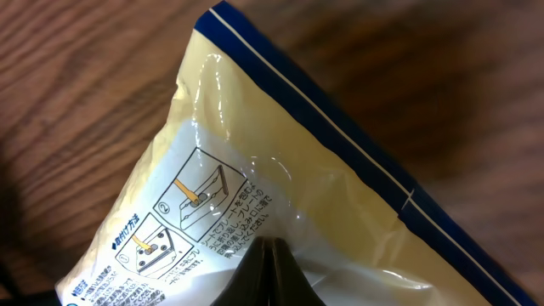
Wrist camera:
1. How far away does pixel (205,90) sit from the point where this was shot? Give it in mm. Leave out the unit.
87
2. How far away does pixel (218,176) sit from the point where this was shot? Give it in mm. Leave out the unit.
92
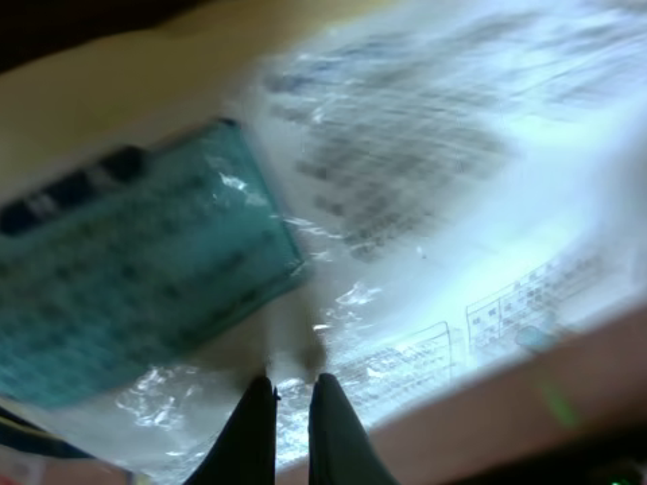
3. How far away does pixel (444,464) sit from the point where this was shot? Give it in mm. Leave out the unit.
329
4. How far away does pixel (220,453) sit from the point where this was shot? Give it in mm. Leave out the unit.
61
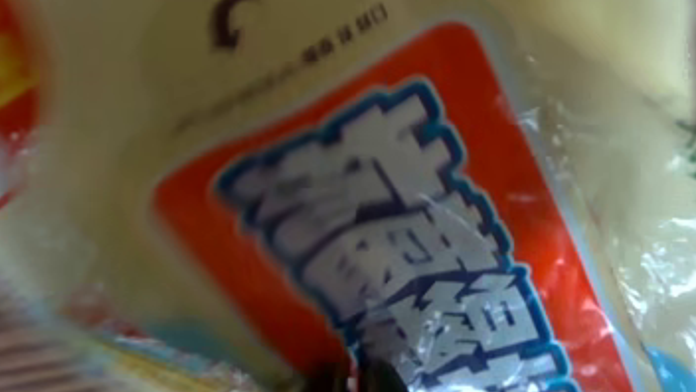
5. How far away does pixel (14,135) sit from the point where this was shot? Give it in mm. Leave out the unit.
109
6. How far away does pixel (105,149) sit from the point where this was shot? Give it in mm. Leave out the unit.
108
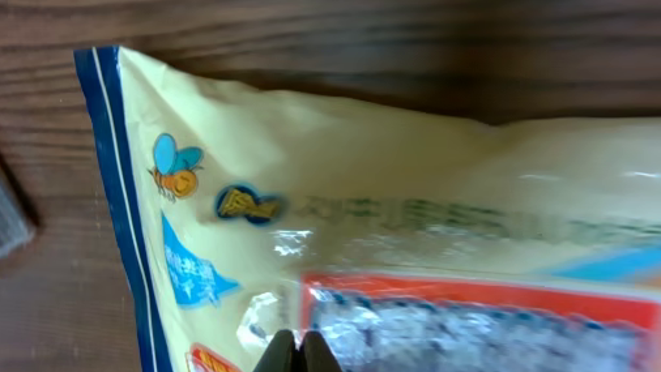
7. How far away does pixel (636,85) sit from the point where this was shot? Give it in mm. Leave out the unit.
110
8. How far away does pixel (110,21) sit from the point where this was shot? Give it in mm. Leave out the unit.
131
